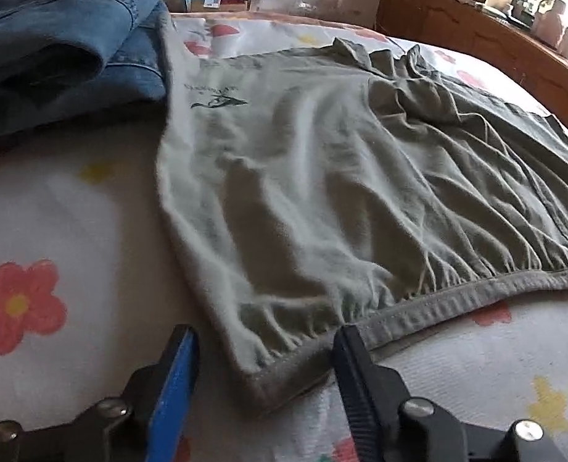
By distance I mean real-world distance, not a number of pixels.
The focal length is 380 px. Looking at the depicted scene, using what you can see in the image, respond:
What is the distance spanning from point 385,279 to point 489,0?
1.852 meters

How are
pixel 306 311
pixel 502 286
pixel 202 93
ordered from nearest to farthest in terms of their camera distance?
pixel 306 311, pixel 502 286, pixel 202 93

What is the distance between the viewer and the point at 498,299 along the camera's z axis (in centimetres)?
15.4

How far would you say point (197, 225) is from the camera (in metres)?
0.157

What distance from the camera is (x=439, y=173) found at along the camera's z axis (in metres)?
0.214

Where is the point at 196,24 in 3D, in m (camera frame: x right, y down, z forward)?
(-0.090, -0.219, 0.350)

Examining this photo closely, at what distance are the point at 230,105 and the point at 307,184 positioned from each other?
0.286 feet

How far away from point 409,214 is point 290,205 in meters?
0.061

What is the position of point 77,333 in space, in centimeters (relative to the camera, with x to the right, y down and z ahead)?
(-7.3, 3.6, 11.7)

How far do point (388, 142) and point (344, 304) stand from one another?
13.0 cm

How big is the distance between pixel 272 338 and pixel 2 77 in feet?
0.558

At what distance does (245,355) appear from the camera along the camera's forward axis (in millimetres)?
117

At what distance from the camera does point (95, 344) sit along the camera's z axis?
0.116 meters

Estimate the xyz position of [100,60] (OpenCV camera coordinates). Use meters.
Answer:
(-0.081, -0.077, 0.143)

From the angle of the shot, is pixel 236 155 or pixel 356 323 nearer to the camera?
pixel 356 323

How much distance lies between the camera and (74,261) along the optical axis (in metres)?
0.137

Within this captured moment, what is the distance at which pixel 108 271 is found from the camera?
5.41 inches

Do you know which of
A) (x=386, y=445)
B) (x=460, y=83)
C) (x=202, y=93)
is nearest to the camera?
(x=386, y=445)

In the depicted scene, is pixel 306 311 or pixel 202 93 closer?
pixel 306 311

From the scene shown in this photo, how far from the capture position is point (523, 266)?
171 millimetres

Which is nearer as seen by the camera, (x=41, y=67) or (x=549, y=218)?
(x=41, y=67)

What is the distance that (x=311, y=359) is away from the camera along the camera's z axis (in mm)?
118

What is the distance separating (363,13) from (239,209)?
2.267 metres
